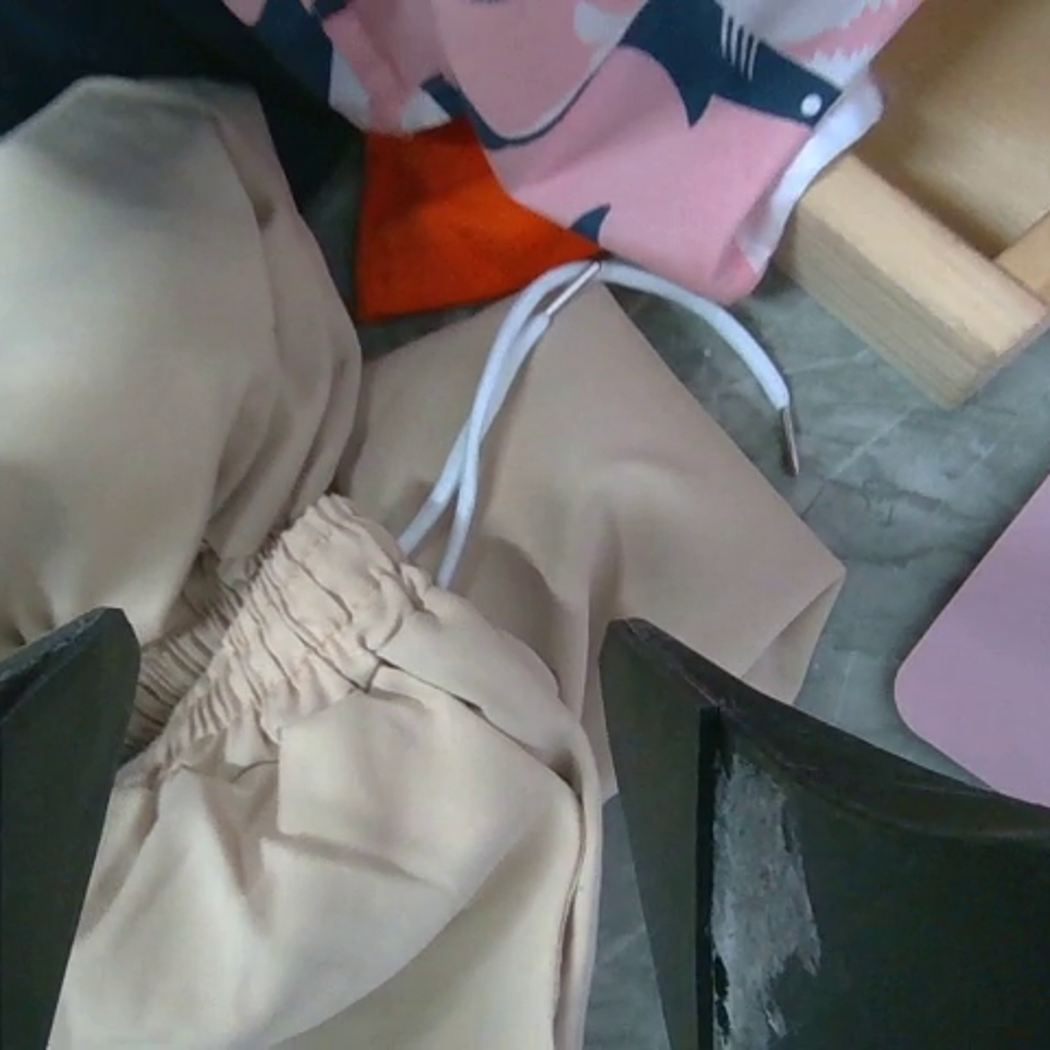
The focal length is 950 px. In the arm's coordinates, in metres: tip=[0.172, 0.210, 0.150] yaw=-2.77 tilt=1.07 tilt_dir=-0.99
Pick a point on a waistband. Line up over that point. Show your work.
Waistband: at (362, 657)
Spot straight below the gripper: (488, 650)
Error right in the image ≈ -0.028 m
Error up in the image ≈ -0.002 m
Image right, in the arm's axes = (cos(yaw), sin(yaw)) = (cos(-2.77), sin(-2.77)) = (-0.932, -0.363)
Image up, in the arm's axes = (-sin(yaw), cos(yaw)) = (0.363, -0.932)
Move = error right × image right + error up × image up = -0.028 × (-0.932, -0.363) + (-0.002) × (0.363, -0.932) = (0.025, 0.012) m
Goal = tip + move = (0.172, 0.210) + (0.025, 0.012) = (0.197, 0.222) m
Length of the move = √(0.025² + 0.012²) = 0.028 m
Lined up to begin with (within 0.02 m)? 0.028 ≥ 0.02, so no
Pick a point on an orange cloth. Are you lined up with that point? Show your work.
Orange cloth: at (456, 230)
Spot straight below the gripper: (488, 650)
Error right in the image ≈ -0.023 m
Error up in the image ≈ 0.126 m
Image right, in the arm's axes = (cos(yaw), sin(yaw)) = (cos(-2.77), sin(-2.77)) = (-0.932, -0.363)
Image up, in the arm's axes = (-sin(yaw), cos(yaw)) = (0.363, -0.932)
Move = error right × image right + error up × image up = -0.023 × (-0.932, -0.363) + 0.126 × (0.363, -0.932) = (0.067, -0.109) m
Goal = tip + move = (0.172, 0.210) + (0.067, -0.109) = (0.239, 0.101) m
Length of the move = √(0.067² + (-0.109)²) = 0.128 m
Lined up (within 0.02 m)? 0.128 ≥ 0.02, so no
